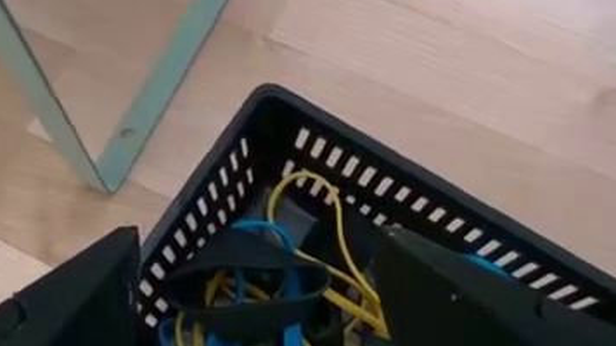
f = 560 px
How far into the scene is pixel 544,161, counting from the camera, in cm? 27.4 centimeters
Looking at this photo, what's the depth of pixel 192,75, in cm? 26.0 centimeters
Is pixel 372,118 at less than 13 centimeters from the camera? No
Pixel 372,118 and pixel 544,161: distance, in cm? 7.8 centimeters
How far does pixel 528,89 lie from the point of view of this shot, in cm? 28.6 centimeters
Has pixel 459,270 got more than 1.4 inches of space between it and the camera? Yes
